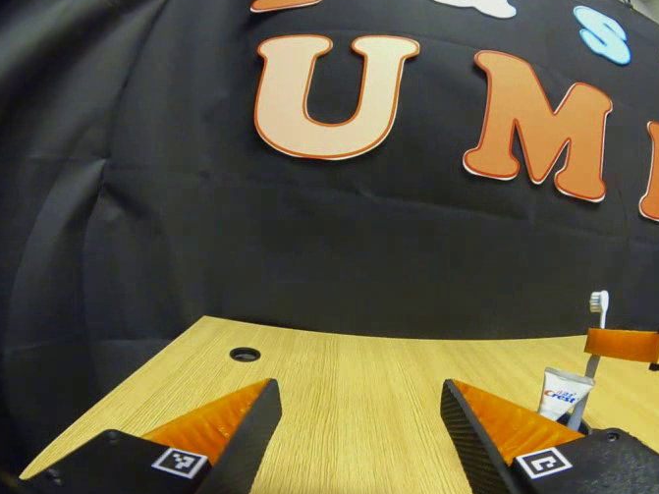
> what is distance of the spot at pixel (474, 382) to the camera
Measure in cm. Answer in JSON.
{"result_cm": 44.9}
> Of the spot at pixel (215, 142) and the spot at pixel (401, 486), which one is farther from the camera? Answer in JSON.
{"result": "spot at pixel (215, 142)"}
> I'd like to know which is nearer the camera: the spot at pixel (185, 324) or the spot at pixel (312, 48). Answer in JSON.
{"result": "spot at pixel (312, 48)"}
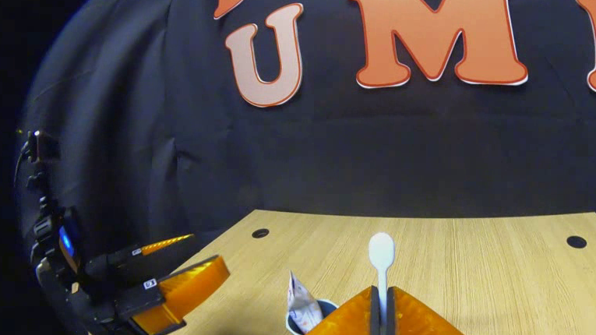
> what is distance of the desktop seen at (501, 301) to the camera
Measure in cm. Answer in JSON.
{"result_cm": 23.1}
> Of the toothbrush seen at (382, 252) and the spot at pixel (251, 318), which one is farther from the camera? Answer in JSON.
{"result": "spot at pixel (251, 318)"}
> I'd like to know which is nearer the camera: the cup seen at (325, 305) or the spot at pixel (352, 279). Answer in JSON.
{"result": "cup seen at (325, 305)"}
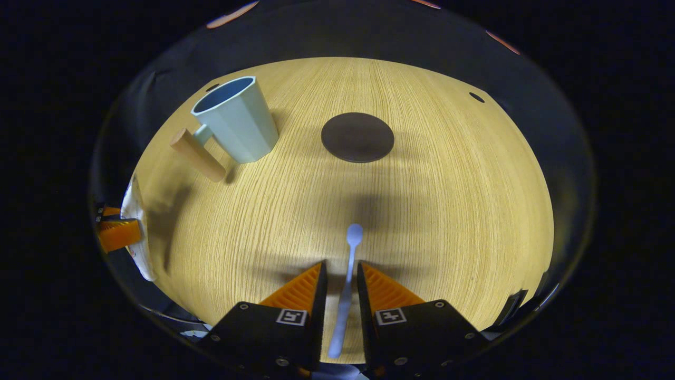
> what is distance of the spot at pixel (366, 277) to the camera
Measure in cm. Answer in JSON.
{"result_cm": 11.1}
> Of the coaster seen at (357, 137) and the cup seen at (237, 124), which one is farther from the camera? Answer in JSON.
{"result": "coaster"}
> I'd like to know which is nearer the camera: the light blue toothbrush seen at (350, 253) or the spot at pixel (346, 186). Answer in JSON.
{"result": "light blue toothbrush seen at (350, 253)"}
